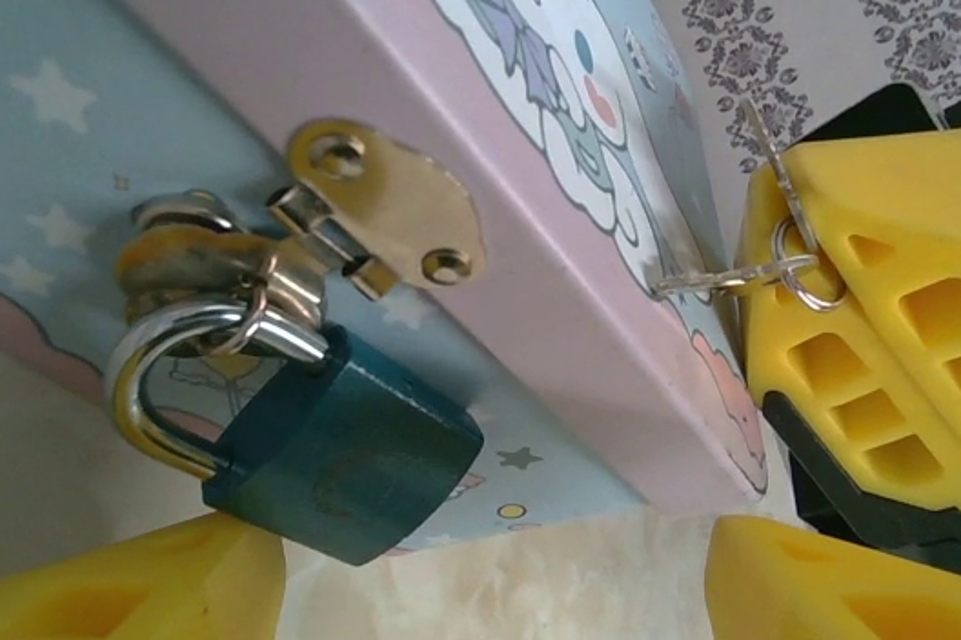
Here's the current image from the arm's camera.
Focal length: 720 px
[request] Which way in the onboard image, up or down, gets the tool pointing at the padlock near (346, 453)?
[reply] up
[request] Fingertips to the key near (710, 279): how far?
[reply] 4.9 centimeters
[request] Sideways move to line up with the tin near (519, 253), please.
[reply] 0.2 centimeters right
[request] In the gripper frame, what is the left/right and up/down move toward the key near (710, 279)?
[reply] 3.2 centimeters right; 2.7 centimeters up
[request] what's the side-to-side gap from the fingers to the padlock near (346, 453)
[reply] 1.7 centimeters left
